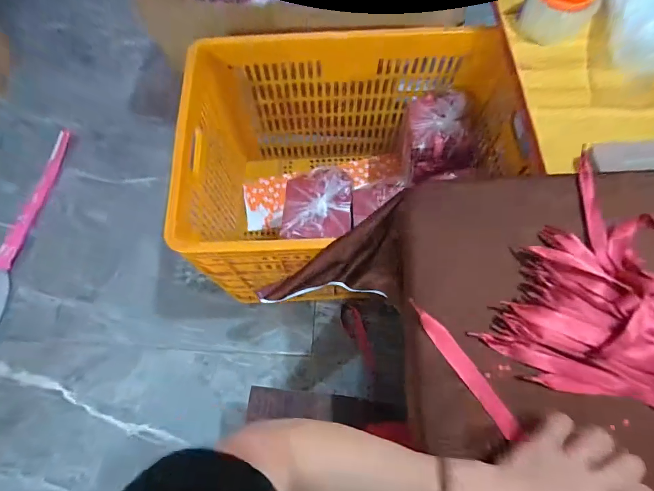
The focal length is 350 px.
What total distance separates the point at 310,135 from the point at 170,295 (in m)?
0.59

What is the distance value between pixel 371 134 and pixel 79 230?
901 millimetres

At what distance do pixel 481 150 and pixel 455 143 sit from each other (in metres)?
0.10

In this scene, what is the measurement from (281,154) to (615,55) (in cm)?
78.9

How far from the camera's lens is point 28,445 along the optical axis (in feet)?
2.81

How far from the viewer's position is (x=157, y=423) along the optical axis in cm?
85.2

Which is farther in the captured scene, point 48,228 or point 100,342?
point 48,228

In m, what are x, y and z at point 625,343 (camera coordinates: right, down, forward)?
(0.291, 0.095, 0.340)

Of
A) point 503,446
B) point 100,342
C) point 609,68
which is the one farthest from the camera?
point 100,342

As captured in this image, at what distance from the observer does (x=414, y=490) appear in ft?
0.94

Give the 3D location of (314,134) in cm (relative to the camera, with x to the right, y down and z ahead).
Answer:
(-3.6, -31.7, 100.1)

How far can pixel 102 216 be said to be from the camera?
104.0 centimetres

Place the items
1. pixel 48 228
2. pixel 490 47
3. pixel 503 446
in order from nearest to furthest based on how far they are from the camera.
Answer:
pixel 503 446 < pixel 490 47 < pixel 48 228

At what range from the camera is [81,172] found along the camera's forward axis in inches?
44.45

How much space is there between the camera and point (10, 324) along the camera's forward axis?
3.150 ft

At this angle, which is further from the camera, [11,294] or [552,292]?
[11,294]

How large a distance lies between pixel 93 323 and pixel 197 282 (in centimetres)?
27.2

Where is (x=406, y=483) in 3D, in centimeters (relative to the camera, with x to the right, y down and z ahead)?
(6.6, 19.8, 29.0)

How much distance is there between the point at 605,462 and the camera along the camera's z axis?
0.30 m

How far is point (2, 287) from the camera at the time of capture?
0.97 metres

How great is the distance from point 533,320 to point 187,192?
55.9cm

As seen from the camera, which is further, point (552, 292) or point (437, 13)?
point (437, 13)

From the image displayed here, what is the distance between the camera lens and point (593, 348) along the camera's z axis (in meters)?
0.35
